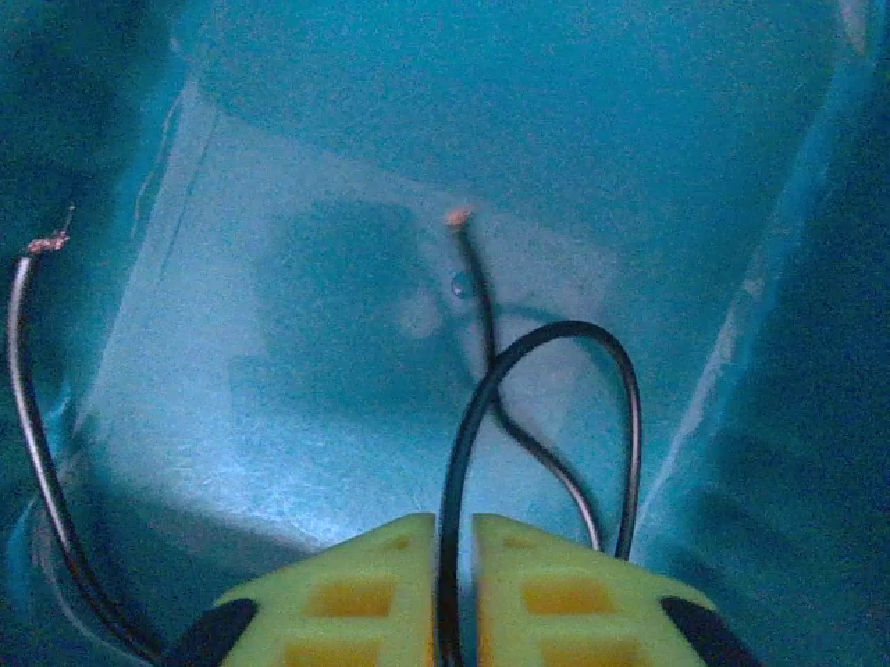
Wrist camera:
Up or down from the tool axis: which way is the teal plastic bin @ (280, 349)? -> Up.
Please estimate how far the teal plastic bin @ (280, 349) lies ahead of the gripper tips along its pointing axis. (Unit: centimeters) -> About 3.1 cm.
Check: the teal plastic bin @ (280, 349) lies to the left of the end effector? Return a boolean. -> true
